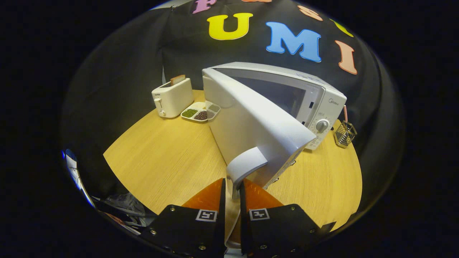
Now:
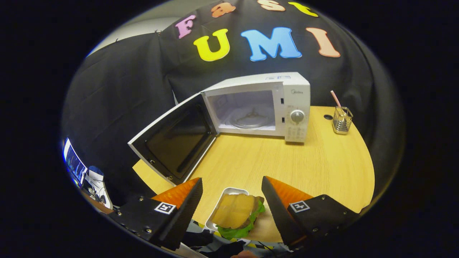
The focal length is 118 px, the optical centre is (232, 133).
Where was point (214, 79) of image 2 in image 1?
[216, 59]
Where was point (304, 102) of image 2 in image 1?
[334, 113]
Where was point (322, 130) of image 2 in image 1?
[326, 140]
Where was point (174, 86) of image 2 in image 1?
[166, 60]
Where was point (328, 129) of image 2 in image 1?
[331, 140]
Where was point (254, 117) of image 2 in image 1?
hidden
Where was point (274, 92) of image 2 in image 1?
[307, 93]
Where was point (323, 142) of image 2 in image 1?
[327, 152]
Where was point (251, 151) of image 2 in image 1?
hidden
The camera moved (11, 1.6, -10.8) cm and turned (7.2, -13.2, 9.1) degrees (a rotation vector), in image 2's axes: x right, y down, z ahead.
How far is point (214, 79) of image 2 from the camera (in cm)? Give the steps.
In image 1: (216, 59)
Lens distortion: too large to triangulate
Estimated depth: about 84.5 cm
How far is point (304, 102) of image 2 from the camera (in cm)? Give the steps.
In image 1: (334, 113)
Lens distortion: too large to triangulate
Estimated depth: about 27.5 cm
